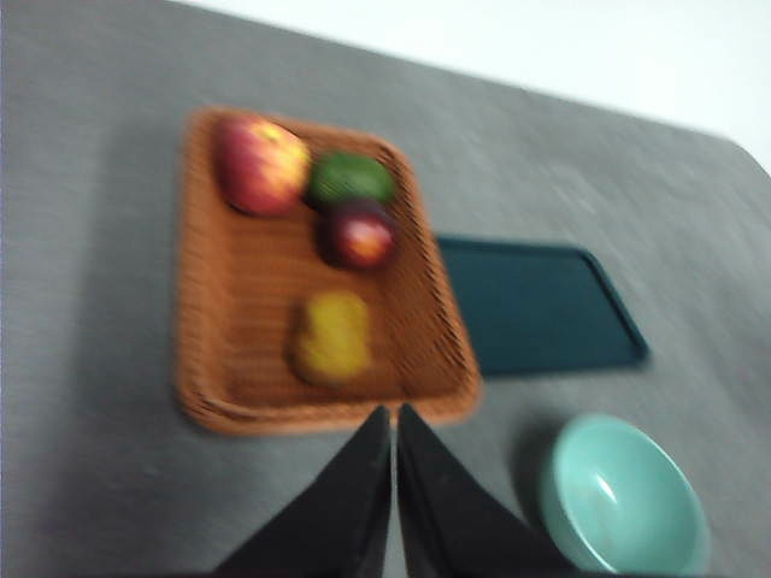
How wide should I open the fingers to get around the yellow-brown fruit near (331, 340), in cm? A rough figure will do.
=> 5 cm
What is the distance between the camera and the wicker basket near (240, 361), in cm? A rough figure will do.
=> 38 cm
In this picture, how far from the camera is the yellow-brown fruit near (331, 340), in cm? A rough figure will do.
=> 36 cm
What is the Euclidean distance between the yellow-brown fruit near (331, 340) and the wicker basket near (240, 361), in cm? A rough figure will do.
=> 7 cm
